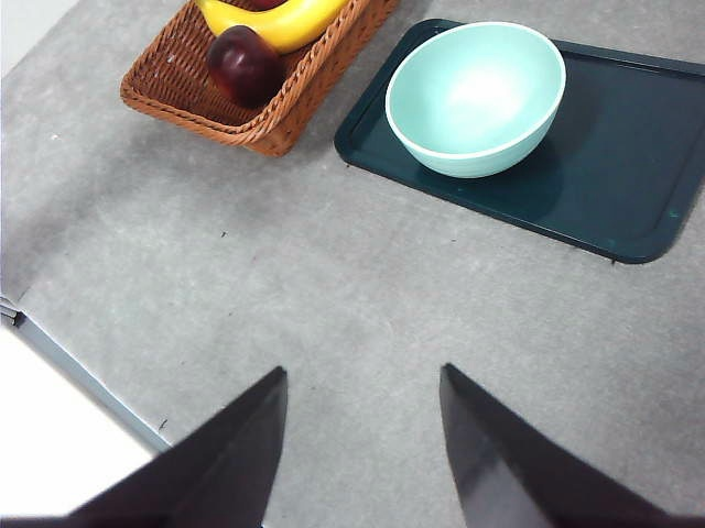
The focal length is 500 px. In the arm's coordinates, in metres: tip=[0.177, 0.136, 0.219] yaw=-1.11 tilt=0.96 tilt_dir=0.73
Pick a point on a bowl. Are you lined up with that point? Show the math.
Bowl: at (474, 99)
Spot straight below the gripper: (481, 484)
Offset right in the picture ≈ 0.031 m
Offset up in the picture ≈ 0.273 m
Picture right, in the arm's axes = (cos(yaw), sin(yaw)) = (cos(-1.11), sin(-1.11)) = (0.445, -0.896)
Picture up, in the arm's axes = (-sin(yaw), cos(yaw)) = (0.896, 0.445)
Move = offset right × picture right + offset up × picture up = 0.031 × (0.445, -0.896) + 0.273 × (0.896, 0.445) = (0.258, 0.094) m
New position = tip + move = (0.177, 0.136) + (0.258, 0.094) = (0.435, 0.230) m
Length of the move = √(0.258² + 0.094²) = 0.275 m
Lined up (within 0.02 m)? 0.275 ≥ 0.02, so no
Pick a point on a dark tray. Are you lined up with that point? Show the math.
Dark tray: at (608, 186)
Spot straight below the gripper: (481, 484)
Offset right in the picture ≈ 0.107 m
Offset up in the picture ≈ 0.181 m
Picture right, in the arm's axes = (cos(yaw), sin(yaw)) = (cos(-1.11), sin(-1.11)) = (0.445, -0.896)
Picture up, in the arm's axes = (-sin(yaw), cos(yaw)) = (0.896, 0.445)
Move = offset right × picture right + offset up × picture up = 0.107 × (0.445, -0.896) + 0.181 × (0.896, 0.445) = (0.210, -0.015) m
New position = tip + move = (0.177, 0.136) + (0.210, -0.015) = (0.387, 0.121) m
Length of the move = √(0.210² + (-0.015)²) = 0.211 m
Lined up (within 0.02 m)? 0.211 ≥ 0.02, so no
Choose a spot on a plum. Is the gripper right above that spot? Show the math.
Plum: at (246, 68)
Spot straight below the gripper: (481, 484)
Offset right in the picture ≈ -0.153 m
Offset up in the picture ≈ 0.330 m
Picture right, in the arm's axes = (cos(yaw), sin(yaw)) = (cos(-1.11), sin(-1.11)) = (0.445, -0.896)
Picture up, in the arm's axes = (-sin(yaw), cos(yaw)) = (0.896, 0.445)
Move = offset right × picture right + offset up × picture up = -0.153 × (0.445, -0.896) + 0.330 × (0.896, 0.445) = (0.228, 0.284) m
New position = tip + move = (0.177, 0.136) + (0.228, 0.284) = (0.405, 0.420) m
Length of the move = √(0.228² + 0.284²) = 0.364 m
Lined up (within 0.02 m)? 0.364 ≥ 0.02, so no
